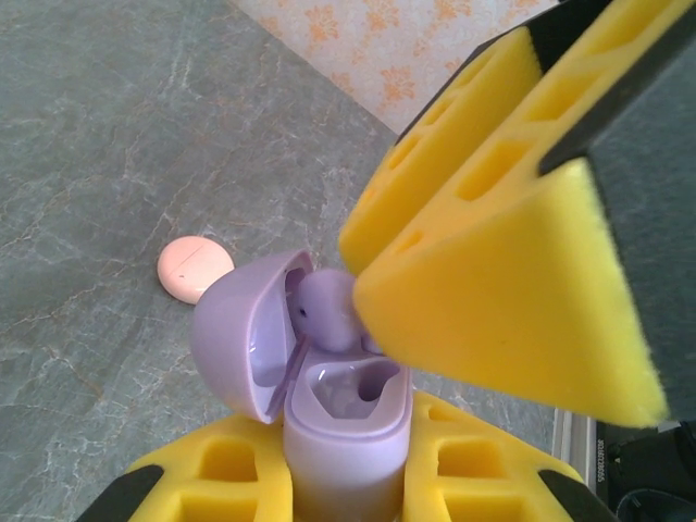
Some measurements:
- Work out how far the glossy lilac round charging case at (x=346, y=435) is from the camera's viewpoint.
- The glossy lilac round charging case at (x=346, y=435) sits about 0.06 metres away.
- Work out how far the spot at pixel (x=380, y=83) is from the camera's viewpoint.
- The spot at pixel (x=380, y=83) sits about 0.62 metres away.
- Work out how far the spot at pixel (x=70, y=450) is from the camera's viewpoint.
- The spot at pixel (x=70, y=450) sits about 0.20 metres away.
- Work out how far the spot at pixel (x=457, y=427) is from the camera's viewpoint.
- The spot at pixel (x=457, y=427) sits about 0.07 metres away.
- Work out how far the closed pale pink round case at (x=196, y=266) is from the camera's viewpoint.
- The closed pale pink round case at (x=196, y=266) sits about 0.28 metres away.
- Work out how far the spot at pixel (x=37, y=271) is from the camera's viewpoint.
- The spot at pixel (x=37, y=271) sits about 0.25 metres away.
